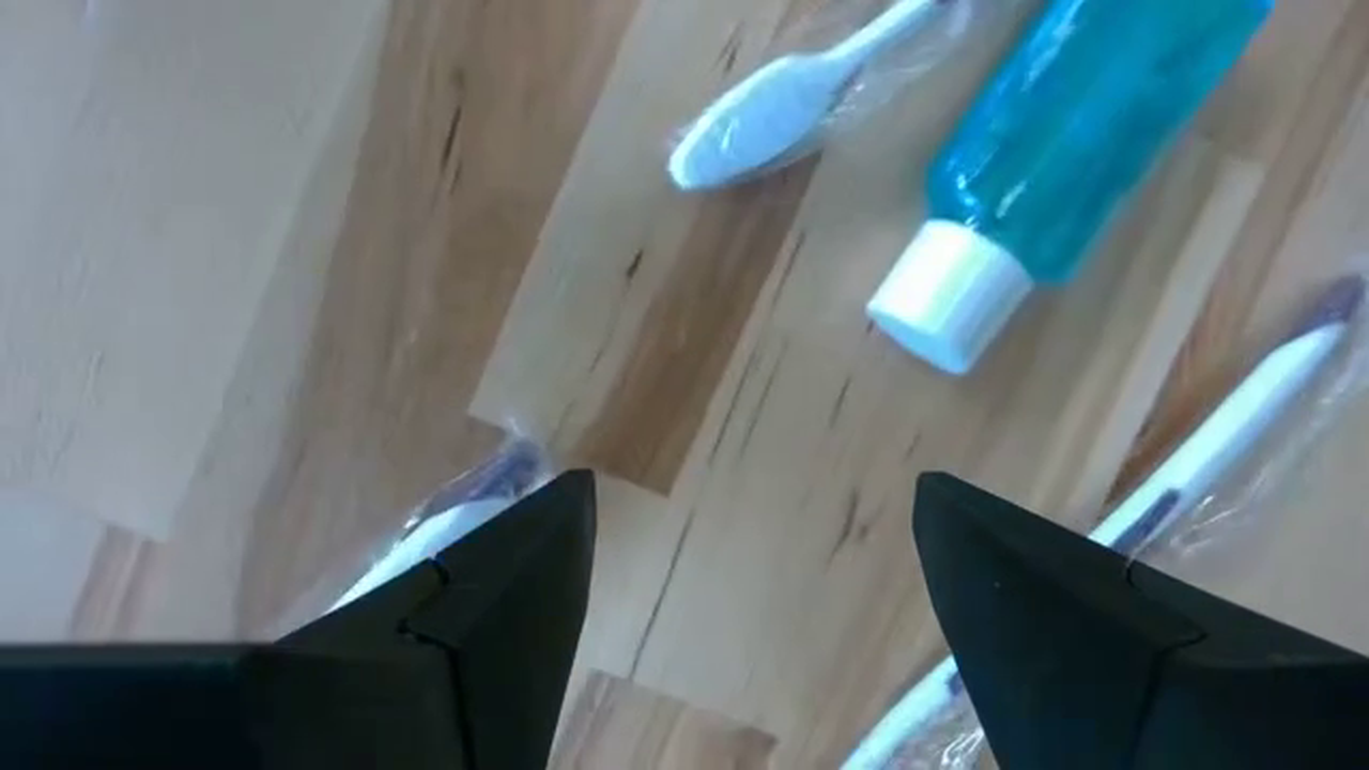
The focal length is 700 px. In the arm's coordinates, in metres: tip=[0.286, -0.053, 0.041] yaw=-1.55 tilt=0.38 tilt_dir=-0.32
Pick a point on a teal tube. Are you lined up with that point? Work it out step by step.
Teal tube: at (1091, 108)
Spot straight below the gripper: (722, 488)
Error right in the image ≈ 0.063 m
Error up in the image ≈ 0.070 m
Image right, in the arm's axes = (cos(yaw), sin(yaw)) = (cos(-1.55), sin(-1.55)) = (0.021, -1.000)
Image up, in the arm's axes = (-sin(yaw), cos(yaw)) = (1.000, 0.021)
Move = error right × image right + error up × image up = 0.063 × (0.021, -1.000) + 0.070 × (1.000, 0.021) = (0.071, -0.062) m
New position = tip + move = (0.286, -0.053) + (0.071, -0.062) = (0.357, -0.115) m
Length of the move = √(0.071² + (-0.062)²) = 0.094 m
Lined up (within 0.02 m)? 0.094 ≥ 0.02, so no
